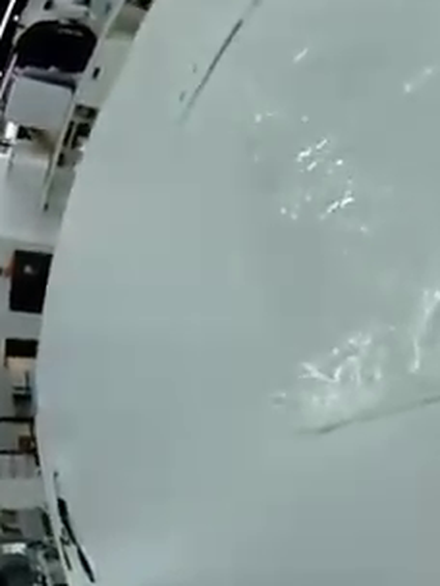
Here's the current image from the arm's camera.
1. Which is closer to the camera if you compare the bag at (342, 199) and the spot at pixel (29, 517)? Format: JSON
{"estimate": "bag at (342, 199)"}
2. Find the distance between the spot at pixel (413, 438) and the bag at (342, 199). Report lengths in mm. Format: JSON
{"estimate_mm": 116}
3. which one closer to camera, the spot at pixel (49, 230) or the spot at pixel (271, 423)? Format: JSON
{"estimate": "spot at pixel (271, 423)"}
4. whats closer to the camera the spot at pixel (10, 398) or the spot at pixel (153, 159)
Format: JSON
{"estimate": "spot at pixel (153, 159)"}
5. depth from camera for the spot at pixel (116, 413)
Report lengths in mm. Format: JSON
{"estimate_mm": 475}
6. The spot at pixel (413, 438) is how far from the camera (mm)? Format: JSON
{"estimate_mm": 138}
